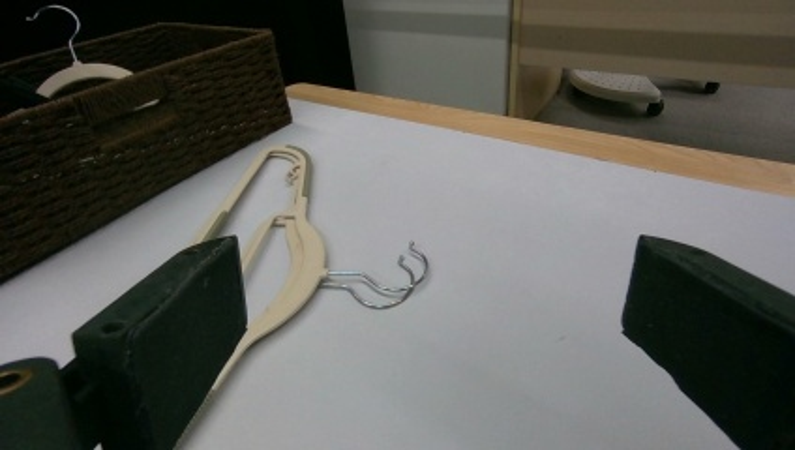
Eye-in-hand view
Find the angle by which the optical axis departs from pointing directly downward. 51 degrees
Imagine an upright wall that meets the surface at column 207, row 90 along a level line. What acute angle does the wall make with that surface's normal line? 89 degrees
